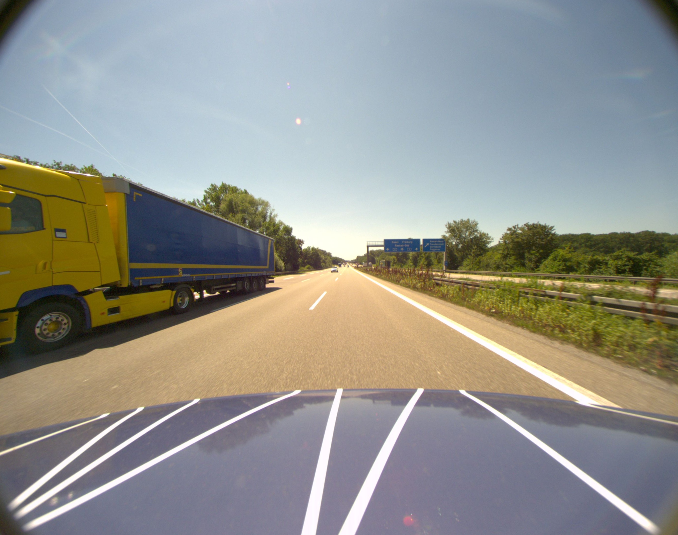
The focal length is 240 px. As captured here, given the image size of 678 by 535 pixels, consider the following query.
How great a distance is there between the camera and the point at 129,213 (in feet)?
21.9

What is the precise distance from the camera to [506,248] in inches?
1638

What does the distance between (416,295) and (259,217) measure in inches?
2213

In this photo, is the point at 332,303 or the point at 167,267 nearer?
the point at 167,267

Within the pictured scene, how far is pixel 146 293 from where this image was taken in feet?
26.6

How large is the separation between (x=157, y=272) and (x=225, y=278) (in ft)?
13.8

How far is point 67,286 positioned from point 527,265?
45857 millimetres

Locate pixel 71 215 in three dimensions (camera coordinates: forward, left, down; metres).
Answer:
(5.32, 5.99, -1.23)

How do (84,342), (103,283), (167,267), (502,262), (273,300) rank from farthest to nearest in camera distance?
1. (502,262)
2. (273,300)
3. (167,267)
4. (103,283)
5. (84,342)

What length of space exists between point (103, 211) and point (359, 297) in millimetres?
9864

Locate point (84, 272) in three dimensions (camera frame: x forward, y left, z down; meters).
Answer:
(5.52, 5.94, 0.06)

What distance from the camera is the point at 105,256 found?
5995mm

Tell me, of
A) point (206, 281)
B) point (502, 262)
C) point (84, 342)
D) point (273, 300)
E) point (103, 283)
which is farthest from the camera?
point (502, 262)

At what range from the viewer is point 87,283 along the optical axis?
18.3ft

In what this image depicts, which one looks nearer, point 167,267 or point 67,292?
point 67,292

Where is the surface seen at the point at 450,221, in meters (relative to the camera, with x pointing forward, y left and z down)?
(60.88, -28.16, -12.36)

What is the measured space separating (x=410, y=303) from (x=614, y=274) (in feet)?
92.6

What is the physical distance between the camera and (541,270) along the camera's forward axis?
110 ft

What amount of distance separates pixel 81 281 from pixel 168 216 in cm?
335

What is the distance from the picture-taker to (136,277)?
6801mm

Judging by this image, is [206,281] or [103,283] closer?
[103,283]

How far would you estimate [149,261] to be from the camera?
7.26 meters

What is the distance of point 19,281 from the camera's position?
442 cm
